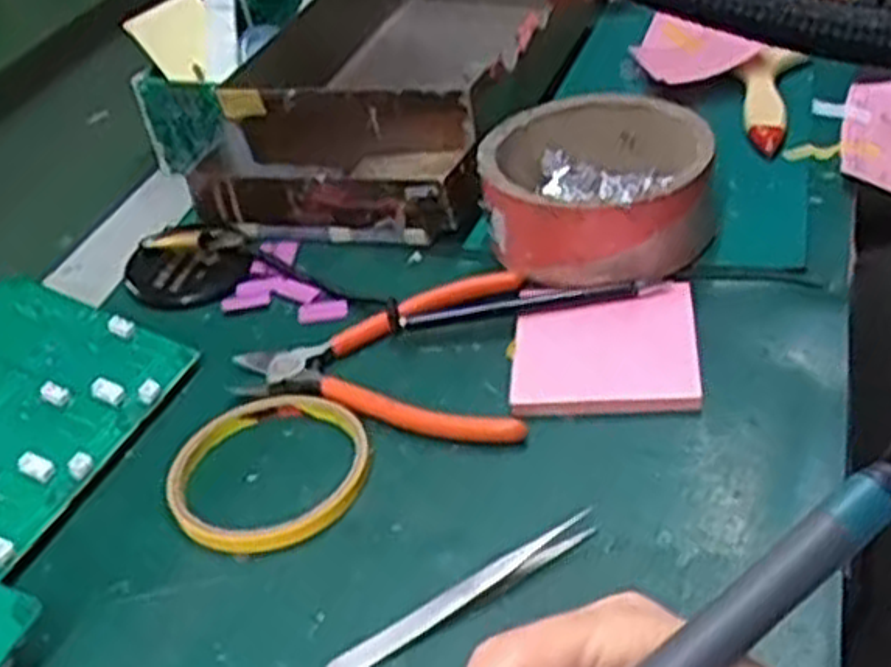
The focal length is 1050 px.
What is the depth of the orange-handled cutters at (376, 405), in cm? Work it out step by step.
Edges: (236, 391), (523, 280)
True span ≈ 14.8 cm
Span in the image = √((523 − 236)² + (391 − 280)²) = 308 px
Distance from the camera = focal length × true span / span in the image = 1050 × 14.8 / 308 = 50.5 cm
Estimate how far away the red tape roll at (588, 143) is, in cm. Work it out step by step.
Edges: (481, 189), (713, 191)
True span ≈ 12.5 cm
Span in the image = √((713 − 481)² + (191 − 189)²) = 232 px
Distance from the camera = focal length × true span / span in the image = 1050 × 12.5 / 232 = 56.6 cm
